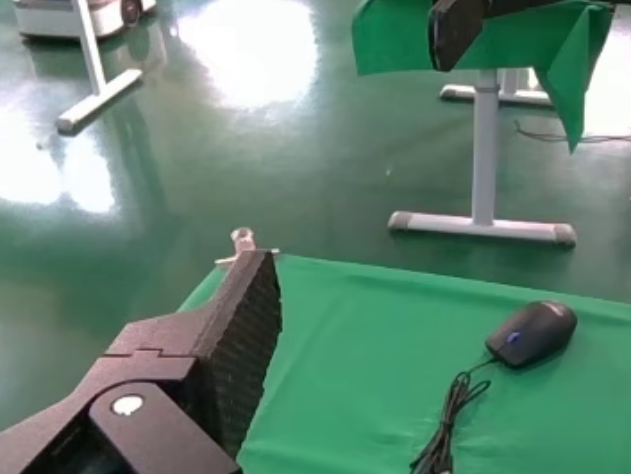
Q1. Compute the depth of the surface at (138, 160) in camera coordinates. Give it in m.
A1. 2.99 m

Q2. If you stretched a string from the surface at (460, 113) straight to the surface at (535, 294), how long would it be, in m?
A2. 2.33 m

Q3. Which one is closer up, the surface at (535, 294) or the surface at (236, 97)?
A3. The surface at (535, 294)

